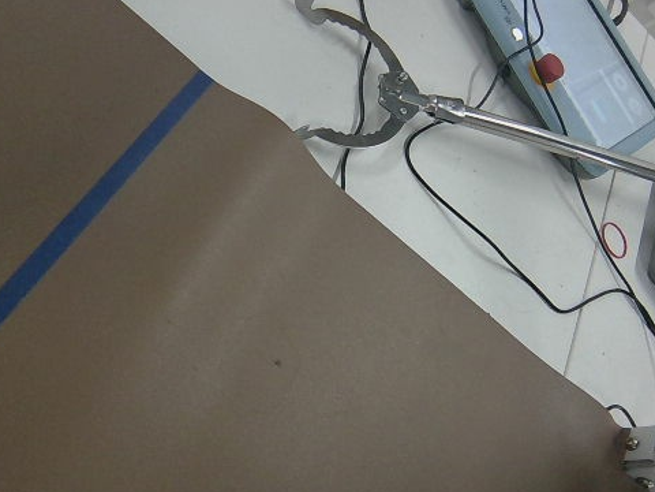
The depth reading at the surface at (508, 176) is 26in.
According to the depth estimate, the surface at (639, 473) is 17in from the camera.
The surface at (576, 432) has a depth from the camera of 17in.
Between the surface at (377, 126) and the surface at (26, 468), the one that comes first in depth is the surface at (26, 468).
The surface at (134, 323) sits 11in from the camera.
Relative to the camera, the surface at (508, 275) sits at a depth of 24in.
